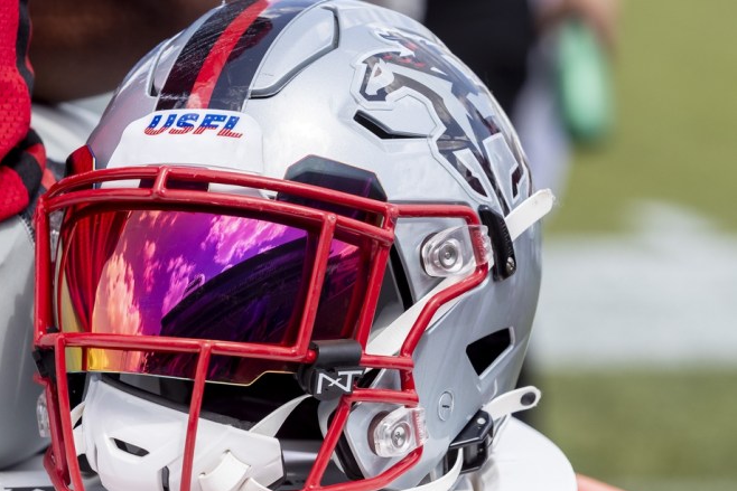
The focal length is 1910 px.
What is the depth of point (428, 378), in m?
1.168
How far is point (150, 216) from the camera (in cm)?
113.7
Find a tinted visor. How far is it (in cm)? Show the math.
Location: (197, 288)
Edge pixels: (56, 279), (361, 292)
Apparent size = sqrt((361 - 56)^2 + (292 - 279)^2) = 305 px
Actual size ≈ 17.9 cm
Distance = focal length * actual size / apparent size = 1910 * 17.9 / 305 = 112.1 cm
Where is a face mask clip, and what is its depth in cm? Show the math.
Location: (332, 369)
Edge pixels: (308, 394), (358, 343)
Apparent size = sqrt((358 - 308)^2 + (394 - 343)^2) = 71 px
Actual size ≈ 4.1 cm
Distance = focal length * actual size / apparent size = 1910 * 4.1 / 71 = 110.3 cm
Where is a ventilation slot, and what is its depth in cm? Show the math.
Location: (380, 129)
Edge pixels: (354, 117), (425, 137)
Apparent size = sqrt((425 - 354)^2 + (137 - 117)^2) = 74 px
Actual size ≈ 4.4 cm
Distance = focal length * actual size / apparent size = 1910 * 4.4 / 74 = 113.6 cm
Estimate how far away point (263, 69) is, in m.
1.165
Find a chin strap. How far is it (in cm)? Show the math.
Location: (513, 402)
Edge pixels: (485, 411), (540, 392)
Apparent size = sqrt((540 - 485)^2 + (411 - 392)^2) = 58 px
Actual size ≈ 3.7 cm
Distance = focal length * actual size / apparent size = 1910 * 3.7 / 58 = 121.8 cm
